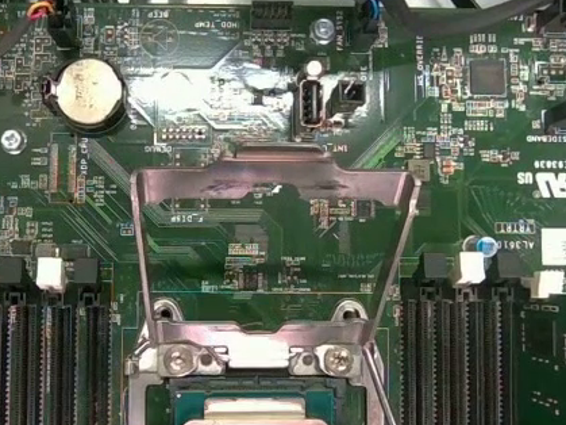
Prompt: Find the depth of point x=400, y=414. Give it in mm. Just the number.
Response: 161

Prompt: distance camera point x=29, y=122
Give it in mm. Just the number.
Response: 158

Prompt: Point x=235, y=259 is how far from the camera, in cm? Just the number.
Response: 16.2

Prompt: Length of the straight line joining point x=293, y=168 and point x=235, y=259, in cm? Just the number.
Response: 3.3

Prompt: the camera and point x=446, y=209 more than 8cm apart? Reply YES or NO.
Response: YES

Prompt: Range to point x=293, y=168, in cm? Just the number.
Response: 16.4

